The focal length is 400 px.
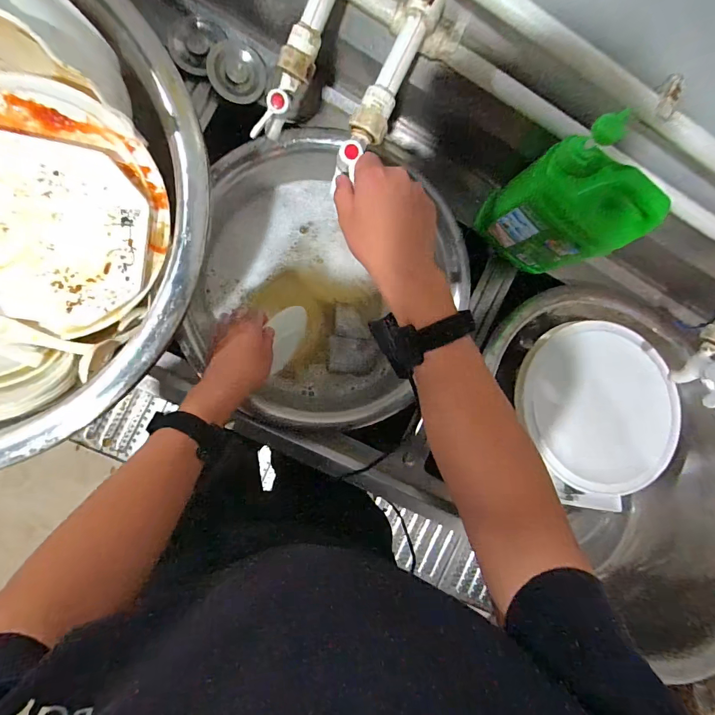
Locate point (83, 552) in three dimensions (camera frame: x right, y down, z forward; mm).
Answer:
(-204, 146, 299)

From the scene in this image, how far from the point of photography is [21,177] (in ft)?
1.48

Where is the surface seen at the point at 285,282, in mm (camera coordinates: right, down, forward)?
(-130, -135, 719)

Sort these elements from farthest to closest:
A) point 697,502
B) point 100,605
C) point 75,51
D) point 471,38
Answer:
point 697,502 > point 471,38 > point 75,51 > point 100,605

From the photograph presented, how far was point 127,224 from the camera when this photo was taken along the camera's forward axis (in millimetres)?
473

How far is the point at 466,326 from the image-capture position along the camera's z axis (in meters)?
0.38

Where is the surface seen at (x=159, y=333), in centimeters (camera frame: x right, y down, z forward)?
(-21.3, -2.6, 43.1)

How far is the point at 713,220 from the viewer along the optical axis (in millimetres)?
626

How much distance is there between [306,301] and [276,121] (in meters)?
0.30

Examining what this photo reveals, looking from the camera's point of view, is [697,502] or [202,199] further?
[697,502]

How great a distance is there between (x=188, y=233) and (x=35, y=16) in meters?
0.21

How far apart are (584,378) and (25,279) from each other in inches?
34.10

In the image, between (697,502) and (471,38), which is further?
(697,502)

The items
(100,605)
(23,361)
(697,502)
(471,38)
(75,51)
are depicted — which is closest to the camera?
(100,605)

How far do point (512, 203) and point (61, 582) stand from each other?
2.120 ft

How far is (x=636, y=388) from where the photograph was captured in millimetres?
710

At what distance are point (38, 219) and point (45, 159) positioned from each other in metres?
0.07

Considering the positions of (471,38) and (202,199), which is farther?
(471,38)

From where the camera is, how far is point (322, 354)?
73.0 centimetres

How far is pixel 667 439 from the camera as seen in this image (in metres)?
0.69

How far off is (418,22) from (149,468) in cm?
51.5

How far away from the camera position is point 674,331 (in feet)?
2.26

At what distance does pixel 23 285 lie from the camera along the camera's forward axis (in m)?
0.46
